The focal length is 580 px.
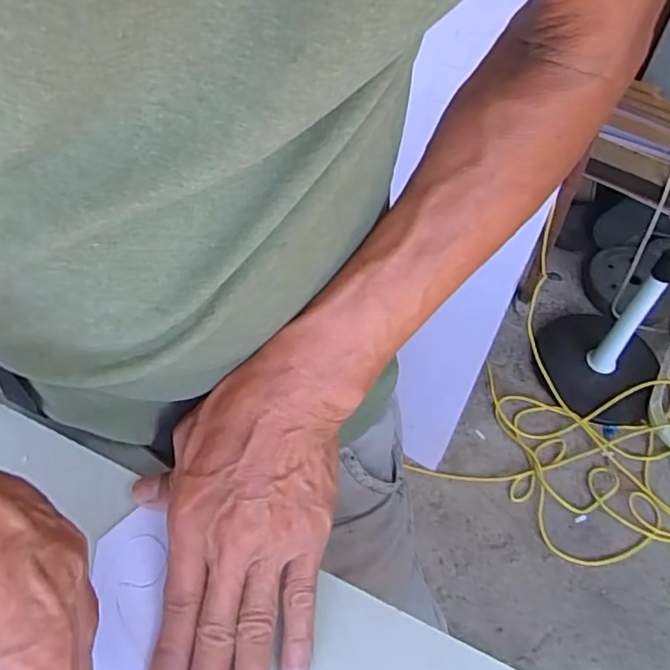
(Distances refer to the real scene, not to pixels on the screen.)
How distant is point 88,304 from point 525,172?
214mm

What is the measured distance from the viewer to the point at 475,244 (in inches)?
11.61

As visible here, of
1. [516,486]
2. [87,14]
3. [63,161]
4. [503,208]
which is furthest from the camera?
[516,486]

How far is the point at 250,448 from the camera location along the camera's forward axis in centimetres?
29.9

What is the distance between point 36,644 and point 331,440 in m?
0.150

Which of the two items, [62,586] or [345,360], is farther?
[345,360]

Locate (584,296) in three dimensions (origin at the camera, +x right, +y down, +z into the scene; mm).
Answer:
(604, -100, 1389)

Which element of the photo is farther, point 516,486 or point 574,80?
point 516,486

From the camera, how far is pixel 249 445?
0.982 feet

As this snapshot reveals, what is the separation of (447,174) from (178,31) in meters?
0.159

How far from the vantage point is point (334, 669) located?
1.036 ft

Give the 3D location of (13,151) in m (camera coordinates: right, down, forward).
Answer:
(-0.106, -0.062, 0.190)

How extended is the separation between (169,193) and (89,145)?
3.4 cm

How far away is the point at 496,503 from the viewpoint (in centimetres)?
114.3

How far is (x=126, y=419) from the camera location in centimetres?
37.0

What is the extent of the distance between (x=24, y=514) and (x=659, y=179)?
1146 millimetres

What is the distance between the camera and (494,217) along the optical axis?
29.0 cm

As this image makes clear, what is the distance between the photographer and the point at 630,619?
1.041m

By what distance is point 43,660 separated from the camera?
0.763ft

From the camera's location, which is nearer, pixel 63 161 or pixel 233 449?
pixel 63 161

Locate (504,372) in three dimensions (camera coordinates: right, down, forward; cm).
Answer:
(38.2, 7.7, 131.9)

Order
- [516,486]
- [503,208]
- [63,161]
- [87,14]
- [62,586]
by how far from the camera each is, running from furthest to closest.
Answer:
[516,486]
[503,208]
[62,586]
[63,161]
[87,14]

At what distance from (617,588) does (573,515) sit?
131 millimetres
